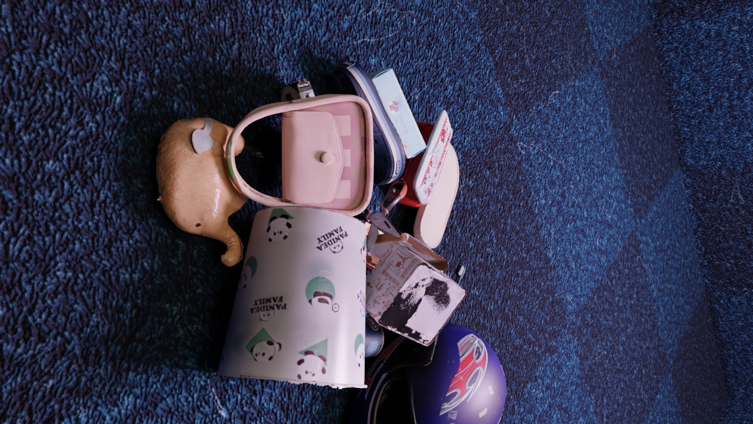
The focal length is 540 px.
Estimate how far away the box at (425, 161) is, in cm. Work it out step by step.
Opposite edges: (443, 110), (413, 206)
Physical size across the line of sight: about 21.1 cm
Size in pixels = sqrt((443 - 413)^2 + (206 - 110)^2) = 101 px
Depth = focal length * physical size / size in pixels = 540 * 21.1 / 101 = 112.8 cm
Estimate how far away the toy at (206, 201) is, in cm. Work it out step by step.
Opposite edges: (214, 119), (226, 266)
Physical size across the line of sight: about 22.1 cm
Size in pixels = sqrt((226 - 214)^2 + (266 - 119)^2) = 147 px
Depth = focal length * physical size / size in pixels = 540 * 22.1 / 147 = 81.2 cm
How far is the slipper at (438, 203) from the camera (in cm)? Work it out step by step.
Opposite edges: (453, 148), (424, 244)
Physical size across the line of sight: about 22.2 cm
Size in pixels = sqrt((453 - 424)^2 + (244 - 148)^2) = 100 px
Depth = focal length * physical size / size in pixels = 540 * 22.2 / 100 = 119.9 cm
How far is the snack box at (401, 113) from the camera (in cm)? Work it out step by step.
Opposite edges: (380, 71), (417, 154)
Physical size across the line of sight: about 17.9 cm
Size in pixels = sqrt((417 - 380)^2 + (154 - 71)^2) = 91 px
Depth = focal length * physical size / size in pixels = 540 * 17.9 / 91 = 106.2 cm
